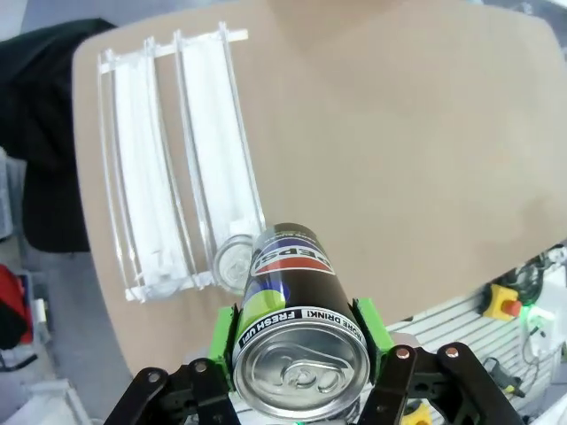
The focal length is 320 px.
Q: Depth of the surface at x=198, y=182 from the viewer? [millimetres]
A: 455 millimetres.
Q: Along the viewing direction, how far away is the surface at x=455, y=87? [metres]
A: 0.516 metres.
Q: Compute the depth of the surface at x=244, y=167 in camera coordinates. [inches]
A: 18.2 inches.
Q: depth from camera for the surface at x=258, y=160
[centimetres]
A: 47.1 centimetres.
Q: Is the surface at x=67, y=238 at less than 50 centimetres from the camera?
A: Nope.
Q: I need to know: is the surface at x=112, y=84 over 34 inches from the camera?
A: Nope.
